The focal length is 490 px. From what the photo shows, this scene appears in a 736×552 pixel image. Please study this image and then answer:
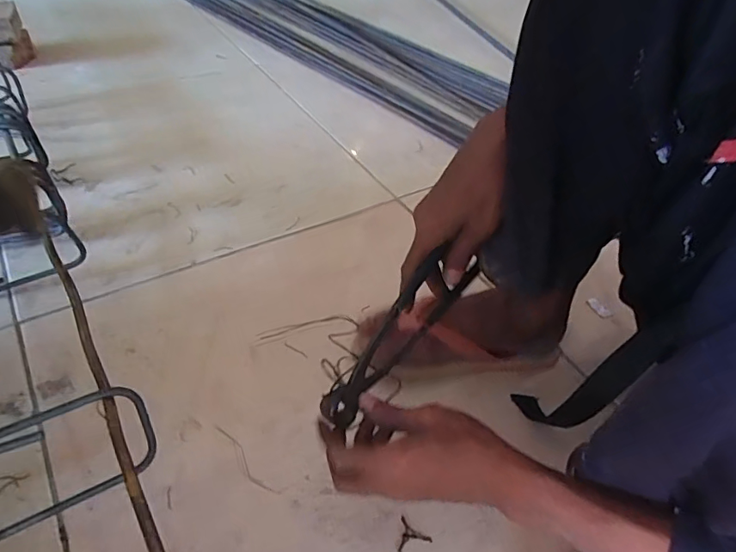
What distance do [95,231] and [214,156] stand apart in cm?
21.7

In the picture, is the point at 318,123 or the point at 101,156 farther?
the point at 318,123

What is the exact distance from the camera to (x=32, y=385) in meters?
0.453

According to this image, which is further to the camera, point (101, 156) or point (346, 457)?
point (101, 156)

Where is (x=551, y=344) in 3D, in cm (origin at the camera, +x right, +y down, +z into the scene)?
(19.1, 7.1, 52.0)

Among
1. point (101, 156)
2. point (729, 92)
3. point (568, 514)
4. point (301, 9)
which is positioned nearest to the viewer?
point (729, 92)

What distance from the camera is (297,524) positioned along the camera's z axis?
1.319 ft

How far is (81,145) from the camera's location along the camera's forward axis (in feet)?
2.286

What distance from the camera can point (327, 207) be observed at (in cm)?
69.8

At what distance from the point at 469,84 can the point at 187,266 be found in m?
0.639

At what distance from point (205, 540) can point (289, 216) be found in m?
0.408

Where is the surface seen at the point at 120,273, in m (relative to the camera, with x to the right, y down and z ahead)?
(-0.286, -0.002, 0.561)

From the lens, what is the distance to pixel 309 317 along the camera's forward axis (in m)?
0.559

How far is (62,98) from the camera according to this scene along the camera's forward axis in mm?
765

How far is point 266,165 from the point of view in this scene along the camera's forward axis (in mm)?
738

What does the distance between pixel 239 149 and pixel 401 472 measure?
23.22 inches

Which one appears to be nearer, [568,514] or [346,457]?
[568,514]

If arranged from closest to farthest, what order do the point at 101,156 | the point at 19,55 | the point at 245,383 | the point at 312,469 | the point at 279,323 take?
the point at 312,469
the point at 245,383
the point at 279,323
the point at 101,156
the point at 19,55

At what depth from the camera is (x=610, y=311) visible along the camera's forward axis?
59.4 cm

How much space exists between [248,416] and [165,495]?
0.097m

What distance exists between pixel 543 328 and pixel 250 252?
1.159ft

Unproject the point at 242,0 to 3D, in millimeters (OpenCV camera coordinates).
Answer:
(-278, -611, 1095)

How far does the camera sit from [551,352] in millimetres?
528
